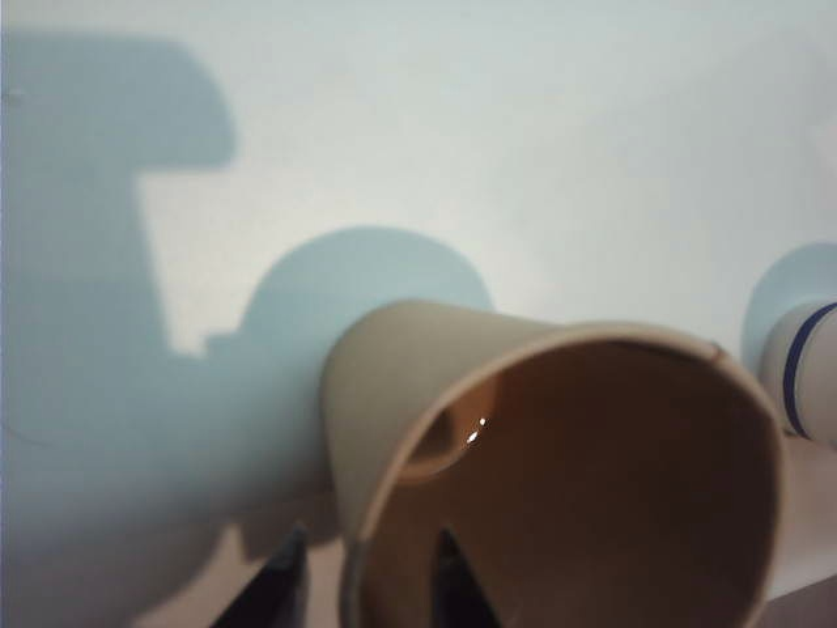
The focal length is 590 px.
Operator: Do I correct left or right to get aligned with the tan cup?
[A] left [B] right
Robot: B
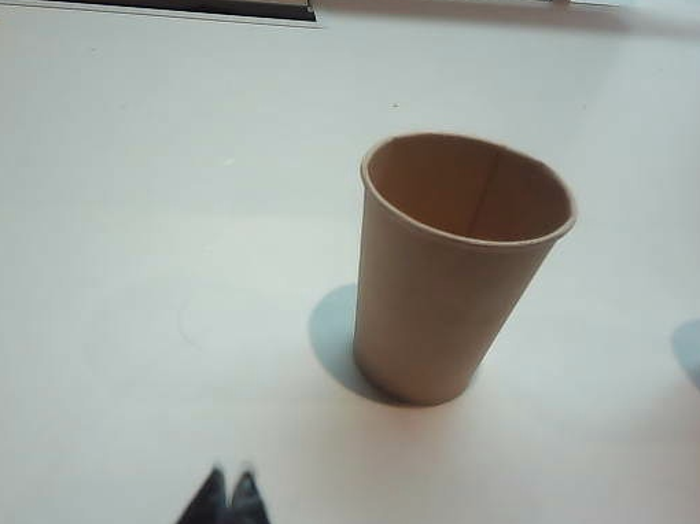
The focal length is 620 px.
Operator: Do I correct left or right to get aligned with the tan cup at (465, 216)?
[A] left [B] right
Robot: B
